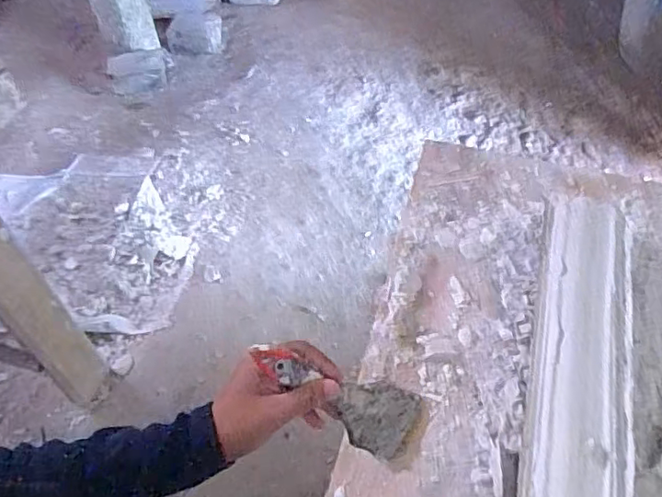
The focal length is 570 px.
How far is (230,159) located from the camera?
2003mm

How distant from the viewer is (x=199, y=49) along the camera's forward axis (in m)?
2.42

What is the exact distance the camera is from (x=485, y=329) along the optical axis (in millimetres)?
640

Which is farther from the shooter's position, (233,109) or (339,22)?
(339,22)

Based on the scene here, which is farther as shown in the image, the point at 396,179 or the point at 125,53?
the point at 125,53

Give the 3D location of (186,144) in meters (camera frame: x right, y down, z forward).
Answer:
(-0.505, -0.362, 2.029)

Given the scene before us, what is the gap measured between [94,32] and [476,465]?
7.874ft

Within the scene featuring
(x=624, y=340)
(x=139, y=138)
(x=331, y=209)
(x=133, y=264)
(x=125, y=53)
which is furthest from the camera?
(x=125, y=53)

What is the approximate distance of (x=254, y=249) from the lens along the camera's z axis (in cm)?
173.0

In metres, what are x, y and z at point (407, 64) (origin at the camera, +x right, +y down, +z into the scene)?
(0.302, -0.720, 2.237)

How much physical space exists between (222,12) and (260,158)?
0.88 m

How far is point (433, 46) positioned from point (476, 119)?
1.461 ft

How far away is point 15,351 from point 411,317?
100.4 cm

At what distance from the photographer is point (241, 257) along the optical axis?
171.1 cm

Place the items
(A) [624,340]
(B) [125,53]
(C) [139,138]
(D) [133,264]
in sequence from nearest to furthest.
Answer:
(A) [624,340] < (D) [133,264] < (C) [139,138] < (B) [125,53]

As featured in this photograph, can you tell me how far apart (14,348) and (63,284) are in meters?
0.40

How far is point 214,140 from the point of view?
204.1 cm

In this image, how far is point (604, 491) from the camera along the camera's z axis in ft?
1.56

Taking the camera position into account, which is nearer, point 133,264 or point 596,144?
point 133,264

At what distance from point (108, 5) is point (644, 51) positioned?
205.7cm

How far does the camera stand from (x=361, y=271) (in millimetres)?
1703

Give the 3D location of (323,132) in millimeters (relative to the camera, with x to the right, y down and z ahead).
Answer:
(-27, -420, 2070)

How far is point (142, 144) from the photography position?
6.665 feet
